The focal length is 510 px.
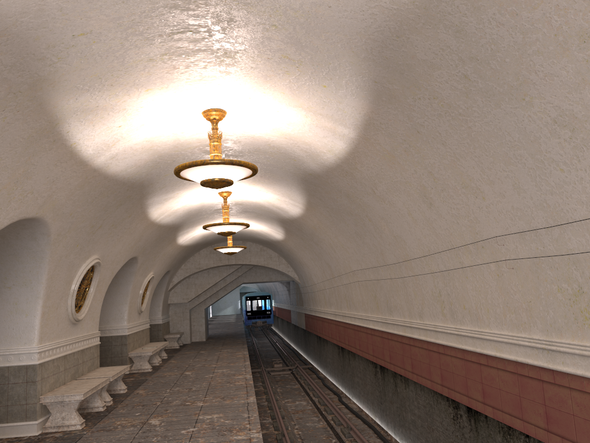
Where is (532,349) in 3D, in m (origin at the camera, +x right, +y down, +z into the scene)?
(2.18, 1.18, 4.69)

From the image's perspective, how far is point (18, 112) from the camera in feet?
14.5

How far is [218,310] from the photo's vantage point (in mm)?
56834

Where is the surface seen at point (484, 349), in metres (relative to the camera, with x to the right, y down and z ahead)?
(2.08, 1.41, 5.60)

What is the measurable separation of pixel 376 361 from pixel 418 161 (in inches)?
231

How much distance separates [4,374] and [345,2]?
6.86 meters

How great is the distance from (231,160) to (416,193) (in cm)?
220

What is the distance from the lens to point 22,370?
7.31 meters

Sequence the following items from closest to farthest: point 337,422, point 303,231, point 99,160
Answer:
point 99,160, point 337,422, point 303,231

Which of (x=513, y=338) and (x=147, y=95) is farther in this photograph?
(x=147, y=95)

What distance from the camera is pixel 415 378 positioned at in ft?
26.1

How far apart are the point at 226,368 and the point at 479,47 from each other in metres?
11.1

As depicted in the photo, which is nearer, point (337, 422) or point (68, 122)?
point (68, 122)

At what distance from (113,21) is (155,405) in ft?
22.3

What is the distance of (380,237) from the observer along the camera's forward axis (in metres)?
8.24

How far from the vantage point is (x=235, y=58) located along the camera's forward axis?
4.89 m

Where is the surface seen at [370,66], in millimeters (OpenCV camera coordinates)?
(657, -1347, 4433)

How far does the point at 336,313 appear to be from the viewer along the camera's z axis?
14.1 meters

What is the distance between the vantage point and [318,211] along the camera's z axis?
10253mm

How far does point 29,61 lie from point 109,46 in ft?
2.08

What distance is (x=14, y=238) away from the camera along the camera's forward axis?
6864mm

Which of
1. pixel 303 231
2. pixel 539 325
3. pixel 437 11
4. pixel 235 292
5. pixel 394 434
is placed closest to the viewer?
pixel 437 11

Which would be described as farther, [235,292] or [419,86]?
[235,292]
